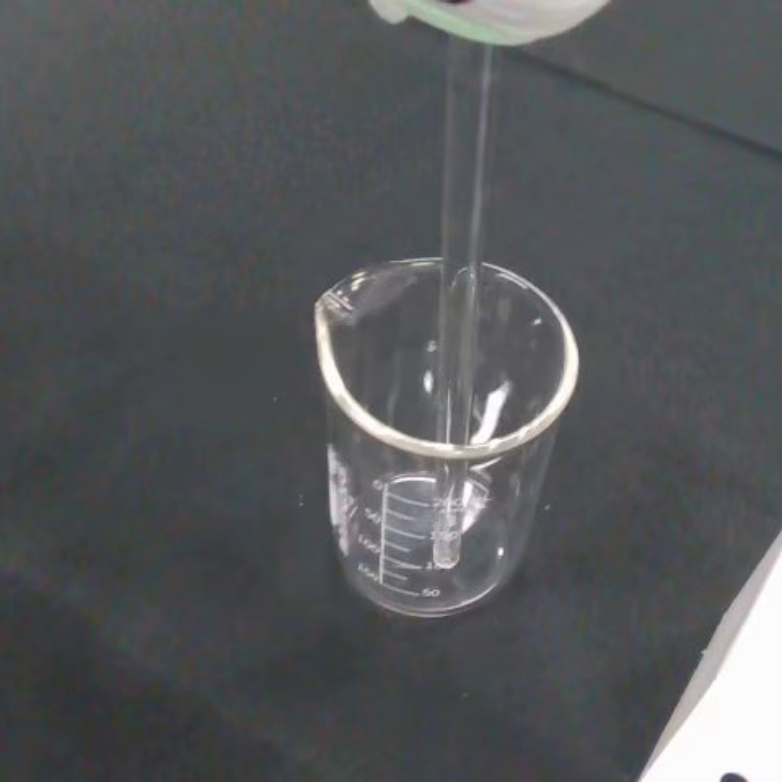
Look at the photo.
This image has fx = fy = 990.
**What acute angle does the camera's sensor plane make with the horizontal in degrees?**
39

